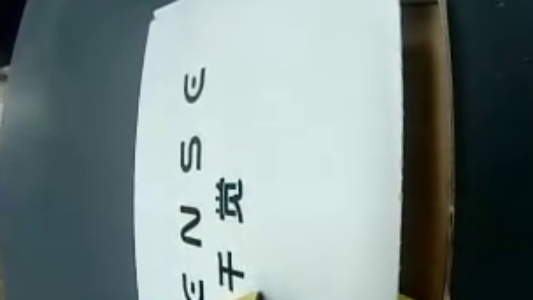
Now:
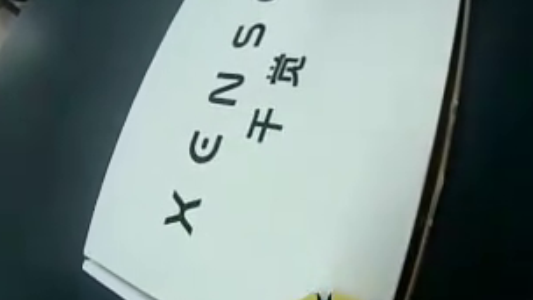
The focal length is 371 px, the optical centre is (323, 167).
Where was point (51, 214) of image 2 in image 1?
out of view
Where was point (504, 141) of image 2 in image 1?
[516, 197]
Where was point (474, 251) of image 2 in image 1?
out of view
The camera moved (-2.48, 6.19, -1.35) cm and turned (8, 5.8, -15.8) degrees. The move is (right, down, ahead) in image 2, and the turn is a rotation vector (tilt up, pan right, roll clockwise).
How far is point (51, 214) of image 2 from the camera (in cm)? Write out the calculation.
Match in image 1: out of view, so can't triangulate
Depth by eye ≈ 23.2 cm
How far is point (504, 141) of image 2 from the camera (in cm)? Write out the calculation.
Match in image 1: (516, 197)
Lens distortion: too large to triangulate
Depth by eye ≈ 15.1 cm
